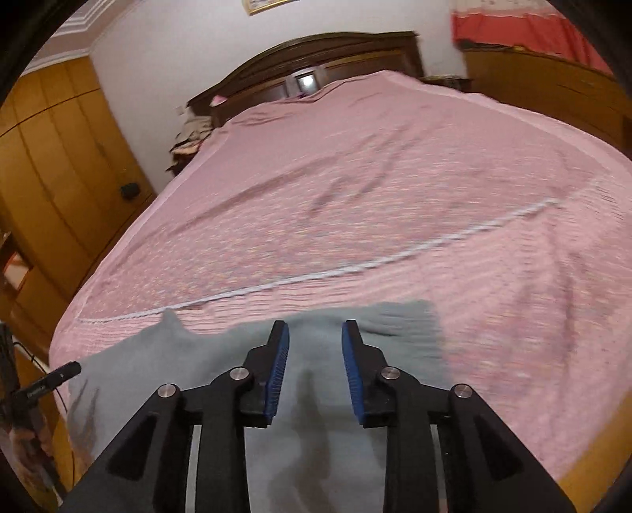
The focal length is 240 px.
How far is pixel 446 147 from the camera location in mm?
299

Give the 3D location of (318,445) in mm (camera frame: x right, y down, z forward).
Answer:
(1, 106, 107)

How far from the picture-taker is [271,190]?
1.195 ft

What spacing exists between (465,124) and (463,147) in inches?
5.41

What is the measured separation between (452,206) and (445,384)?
0.181m

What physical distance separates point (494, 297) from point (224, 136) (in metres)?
1.700

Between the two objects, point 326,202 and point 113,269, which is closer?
point 326,202

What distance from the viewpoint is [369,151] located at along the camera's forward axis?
352 mm

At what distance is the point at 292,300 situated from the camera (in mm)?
207

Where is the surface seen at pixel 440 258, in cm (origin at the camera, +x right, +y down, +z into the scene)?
(10.4, -0.2, 18.3)

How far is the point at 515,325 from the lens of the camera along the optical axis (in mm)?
118

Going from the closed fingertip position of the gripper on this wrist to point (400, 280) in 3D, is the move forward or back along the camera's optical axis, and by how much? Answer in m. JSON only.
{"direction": "forward", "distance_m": 0.054}

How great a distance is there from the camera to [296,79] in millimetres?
1535

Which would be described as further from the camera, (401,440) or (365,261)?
(365,261)

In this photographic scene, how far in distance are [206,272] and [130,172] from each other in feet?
8.024

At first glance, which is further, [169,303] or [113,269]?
[113,269]

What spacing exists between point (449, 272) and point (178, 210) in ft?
1.844

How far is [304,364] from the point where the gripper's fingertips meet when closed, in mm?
37

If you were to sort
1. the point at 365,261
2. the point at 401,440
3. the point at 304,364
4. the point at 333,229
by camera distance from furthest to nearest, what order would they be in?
the point at 333,229 > the point at 365,261 > the point at 304,364 > the point at 401,440

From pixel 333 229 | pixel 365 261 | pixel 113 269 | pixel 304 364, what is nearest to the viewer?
pixel 304 364

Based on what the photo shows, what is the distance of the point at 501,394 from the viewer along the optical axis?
0.098 metres

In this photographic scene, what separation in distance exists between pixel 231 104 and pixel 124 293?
1.937 m

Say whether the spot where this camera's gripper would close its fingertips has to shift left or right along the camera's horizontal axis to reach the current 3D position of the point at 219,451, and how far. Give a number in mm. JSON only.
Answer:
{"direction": "left", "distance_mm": 25}

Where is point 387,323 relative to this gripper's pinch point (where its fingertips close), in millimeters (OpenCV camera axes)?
(45, 4, 19)

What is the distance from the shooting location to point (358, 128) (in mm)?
501

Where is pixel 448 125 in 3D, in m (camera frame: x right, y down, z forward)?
(0.258, -0.264, 0.363)

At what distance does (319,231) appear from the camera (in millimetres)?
260
